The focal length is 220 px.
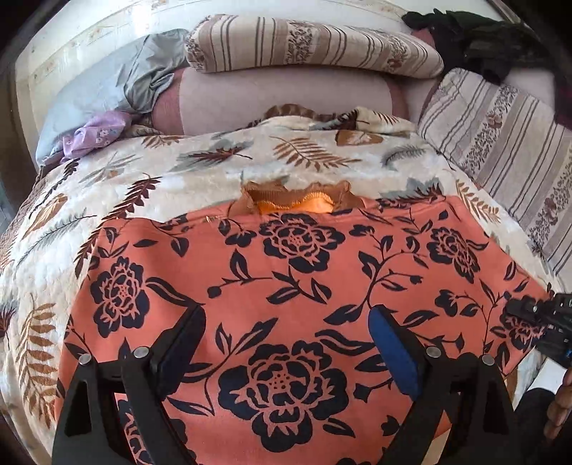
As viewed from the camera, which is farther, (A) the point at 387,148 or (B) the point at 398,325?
(A) the point at 387,148

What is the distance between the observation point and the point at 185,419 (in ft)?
0.289

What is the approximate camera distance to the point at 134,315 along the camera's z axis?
131 millimetres

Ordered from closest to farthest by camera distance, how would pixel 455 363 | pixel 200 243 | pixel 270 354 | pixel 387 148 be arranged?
1. pixel 455 363
2. pixel 270 354
3. pixel 200 243
4. pixel 387 148

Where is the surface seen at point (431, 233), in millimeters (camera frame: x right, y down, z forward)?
(160, -14, 201)

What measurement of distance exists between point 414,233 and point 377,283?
0.288 feet

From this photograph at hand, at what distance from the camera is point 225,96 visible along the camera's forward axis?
0.453 metres

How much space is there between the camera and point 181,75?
1.385 feet

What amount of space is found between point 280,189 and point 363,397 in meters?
0.234

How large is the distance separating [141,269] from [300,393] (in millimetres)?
153

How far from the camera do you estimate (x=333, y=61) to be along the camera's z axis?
412mm

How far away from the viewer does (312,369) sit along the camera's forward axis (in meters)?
0.115

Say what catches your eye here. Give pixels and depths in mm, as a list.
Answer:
- leaf-patterned blanket (178, 167): 340 mm
- orange garment (286, 286): 164 mm

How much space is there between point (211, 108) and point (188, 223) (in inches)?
16.47

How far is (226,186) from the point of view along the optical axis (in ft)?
0.977

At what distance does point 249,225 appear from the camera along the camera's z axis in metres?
0.212

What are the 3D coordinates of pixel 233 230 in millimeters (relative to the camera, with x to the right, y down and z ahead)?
(-49, -15, 205)

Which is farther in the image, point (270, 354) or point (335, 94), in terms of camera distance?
point (335, 94)
